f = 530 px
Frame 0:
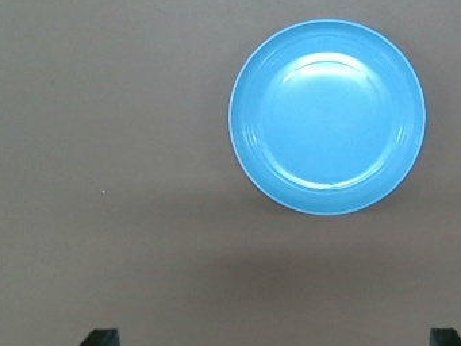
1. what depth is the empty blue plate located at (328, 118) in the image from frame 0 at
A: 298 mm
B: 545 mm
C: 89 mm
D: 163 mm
B: 545 mm
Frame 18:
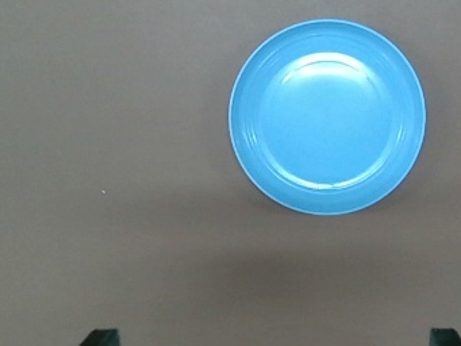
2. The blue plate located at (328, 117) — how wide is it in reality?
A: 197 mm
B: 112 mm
A: 197 mm
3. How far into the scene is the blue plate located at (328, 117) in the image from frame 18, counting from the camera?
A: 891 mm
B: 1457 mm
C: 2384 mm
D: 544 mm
D: 544 mm
